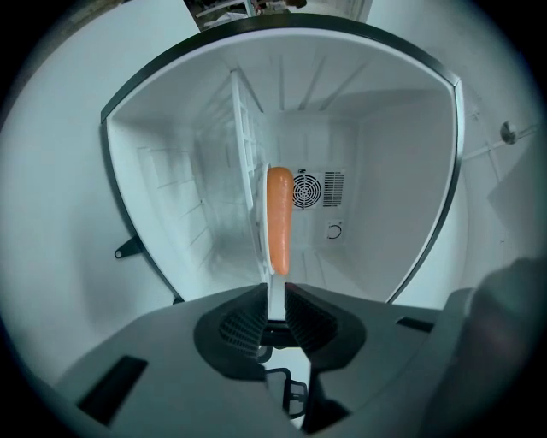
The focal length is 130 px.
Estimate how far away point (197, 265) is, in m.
0.251
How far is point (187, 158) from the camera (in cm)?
23.8
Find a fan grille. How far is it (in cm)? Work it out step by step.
Position in the image: (306, 193)
Opposite edges: (307, 174), (307, 207)
Span in the image = 207 - 174 = 33 px
Actual span: about 8.0 cm
Depth = focal length * actual span / span in the image = 130 * 8.0 / 33 = 31.5 cm
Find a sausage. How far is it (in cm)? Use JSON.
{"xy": [279, 185], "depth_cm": 17.3}
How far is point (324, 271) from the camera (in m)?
0.294
